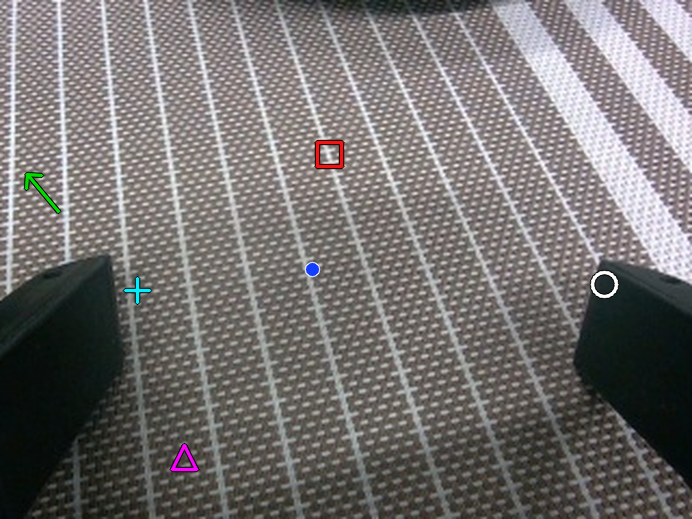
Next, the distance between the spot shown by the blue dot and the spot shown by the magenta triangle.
4.5 cm

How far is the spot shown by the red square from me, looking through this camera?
11.8 cm

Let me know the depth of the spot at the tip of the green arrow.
10.8 cm

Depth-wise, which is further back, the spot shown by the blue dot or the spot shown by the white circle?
The spot shown by the blue dot

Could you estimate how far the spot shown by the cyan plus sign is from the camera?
9.8 cm

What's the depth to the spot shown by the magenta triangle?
8.5 cm

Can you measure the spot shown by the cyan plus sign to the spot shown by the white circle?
8.9 cm

